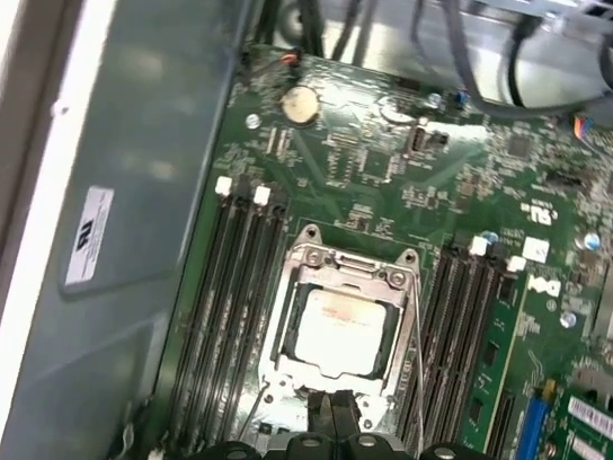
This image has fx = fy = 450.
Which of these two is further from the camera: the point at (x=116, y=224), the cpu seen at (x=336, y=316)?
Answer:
The cpu seen at (x=336, y=316)
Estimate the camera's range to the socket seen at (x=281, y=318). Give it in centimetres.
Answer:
About 24.2 centimetres
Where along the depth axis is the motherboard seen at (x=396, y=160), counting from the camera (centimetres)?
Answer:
About 24.7 centimetres
